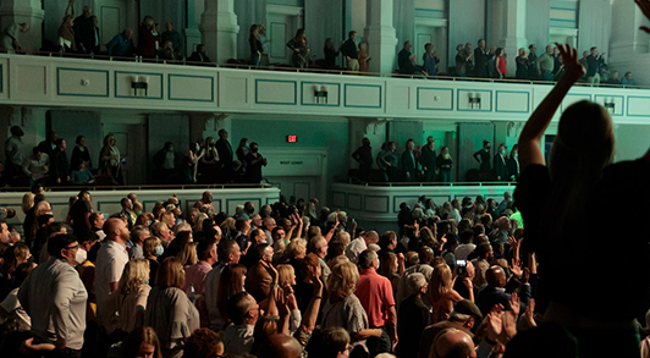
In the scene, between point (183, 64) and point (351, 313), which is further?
point (183, 64)

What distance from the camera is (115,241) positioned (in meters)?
7.04

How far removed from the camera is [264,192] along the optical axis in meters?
17.4

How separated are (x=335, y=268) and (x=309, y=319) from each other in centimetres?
42

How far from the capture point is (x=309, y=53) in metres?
20.8

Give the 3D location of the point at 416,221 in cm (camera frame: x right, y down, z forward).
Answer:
(141, 66, 1263)

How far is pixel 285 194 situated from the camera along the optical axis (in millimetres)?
20554

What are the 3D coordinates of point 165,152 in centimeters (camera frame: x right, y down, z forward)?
(-333, -56, 1786)

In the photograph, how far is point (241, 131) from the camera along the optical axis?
20080mm

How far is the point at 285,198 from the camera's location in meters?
20.5

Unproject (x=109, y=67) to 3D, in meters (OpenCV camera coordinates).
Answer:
(-4.13, -2.14, 16.51)

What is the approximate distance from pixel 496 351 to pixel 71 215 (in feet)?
25.3

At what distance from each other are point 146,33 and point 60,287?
487 inches

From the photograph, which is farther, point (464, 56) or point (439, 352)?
point (464, 56)

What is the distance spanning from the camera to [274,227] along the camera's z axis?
10230 mm

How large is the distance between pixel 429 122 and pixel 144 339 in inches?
691

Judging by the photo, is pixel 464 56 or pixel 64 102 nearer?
pixel 64 102

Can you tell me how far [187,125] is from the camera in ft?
63.9

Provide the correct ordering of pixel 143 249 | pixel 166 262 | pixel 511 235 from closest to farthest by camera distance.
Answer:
pixel 166 262 → pixel 143 249 → pixel 511 235

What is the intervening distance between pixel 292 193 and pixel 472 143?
204 inches

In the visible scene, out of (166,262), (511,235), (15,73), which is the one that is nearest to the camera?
(166,262)

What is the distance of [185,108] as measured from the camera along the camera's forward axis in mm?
17206

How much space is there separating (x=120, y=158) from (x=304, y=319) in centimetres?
1234
